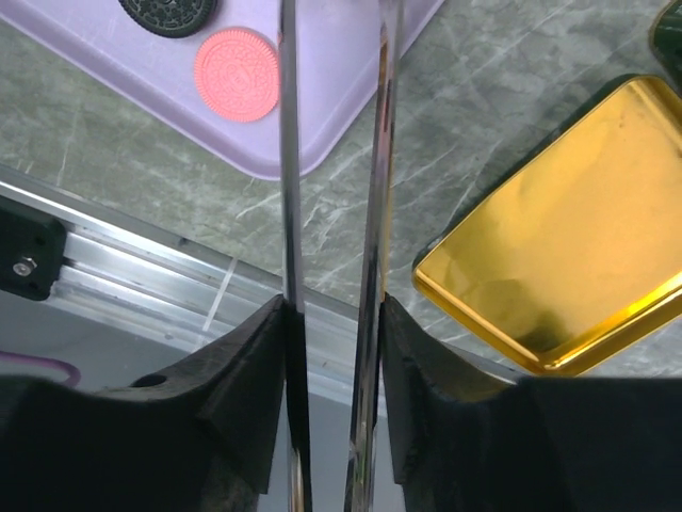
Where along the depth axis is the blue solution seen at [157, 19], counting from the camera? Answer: I'd need a view that shows the blue solution, and this one doesn't.
Give the pixel coordinates of the pink cookie. Answer: [238, 73]
Point to the aluminium rail, then give the depth in cm. Answer: [140, 272], 28.8 centimeters
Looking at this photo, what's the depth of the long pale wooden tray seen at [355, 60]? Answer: This photo doesn't show any long pale wooden tray.
